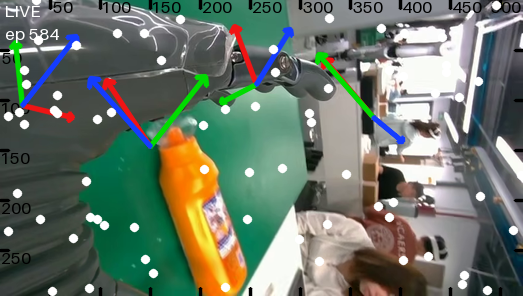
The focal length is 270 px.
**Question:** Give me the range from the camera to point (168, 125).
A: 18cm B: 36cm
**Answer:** B

